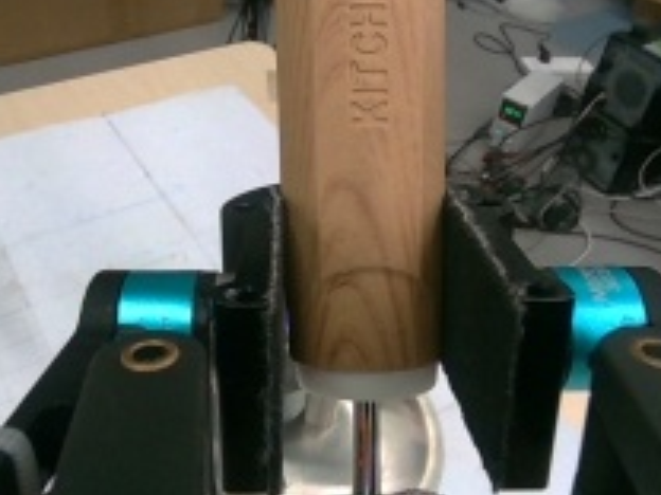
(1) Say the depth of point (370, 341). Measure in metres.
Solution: It's about 0.096 m away.
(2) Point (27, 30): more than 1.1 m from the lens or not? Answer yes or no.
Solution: yes
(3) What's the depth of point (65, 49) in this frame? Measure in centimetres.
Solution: Point (65, 49) sits about 193.4 cm away.
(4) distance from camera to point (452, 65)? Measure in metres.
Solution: I'd estimate 2.120 m.
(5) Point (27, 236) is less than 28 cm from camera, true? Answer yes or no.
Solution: no
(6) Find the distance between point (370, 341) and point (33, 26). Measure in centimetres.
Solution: Around 202.6 cm.
